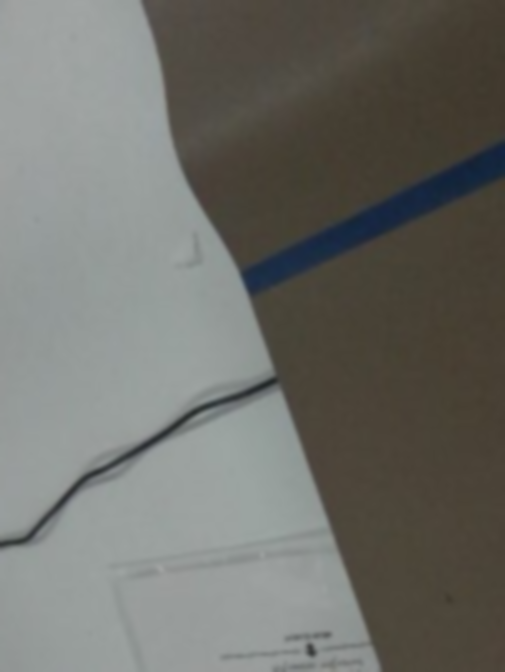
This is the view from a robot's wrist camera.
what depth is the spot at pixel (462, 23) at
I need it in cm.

30.8 centimeters

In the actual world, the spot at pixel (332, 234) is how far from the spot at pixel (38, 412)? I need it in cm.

32.1 centimeters

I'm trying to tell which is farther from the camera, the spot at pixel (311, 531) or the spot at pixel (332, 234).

the spot at pixel (311, 531)

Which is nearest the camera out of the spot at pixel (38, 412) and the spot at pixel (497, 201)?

the spot at pixel (497, 201)

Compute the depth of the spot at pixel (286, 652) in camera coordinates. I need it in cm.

51.5 centimeters

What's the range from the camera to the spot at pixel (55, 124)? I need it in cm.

56.8 centimeters

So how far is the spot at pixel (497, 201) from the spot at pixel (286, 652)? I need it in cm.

30.4 centimeters

